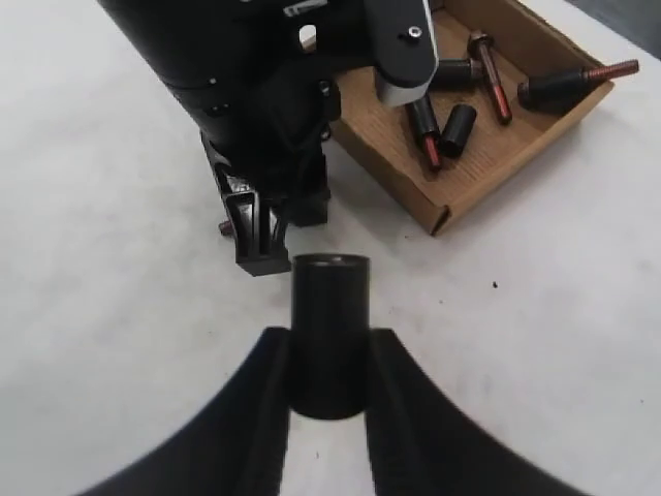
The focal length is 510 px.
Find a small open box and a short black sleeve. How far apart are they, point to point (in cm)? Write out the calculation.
Small open box: at (439, 216), depth ≈ 29.7 cm
Short black sleeve: at (457, 128), depth ≈ 33.5 cm
Gap in the image plane ≈ 6.1 cm
Depth gap = 33.5 − 29.7 = 3.8 cm
Distance = √(gap in the image plane² + depth gap²) = √(6.1² + 3.8²) = 7.2 cm
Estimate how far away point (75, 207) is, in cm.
32.6
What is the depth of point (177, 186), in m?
0.333
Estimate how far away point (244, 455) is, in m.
0.069
